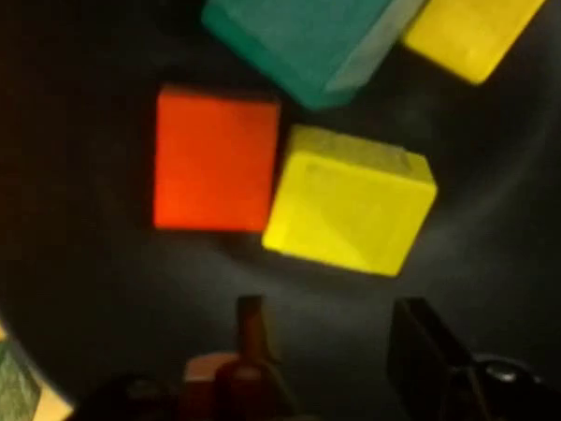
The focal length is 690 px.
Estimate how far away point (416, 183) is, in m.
0.155
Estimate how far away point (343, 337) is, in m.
0.189
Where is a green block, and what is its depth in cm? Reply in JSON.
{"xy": [313, 10], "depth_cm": 12.9}
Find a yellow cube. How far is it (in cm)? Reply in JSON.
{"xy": [351, 197], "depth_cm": 15.7}
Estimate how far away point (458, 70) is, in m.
0.149
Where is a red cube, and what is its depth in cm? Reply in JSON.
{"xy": [216, 160], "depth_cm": 15.7}
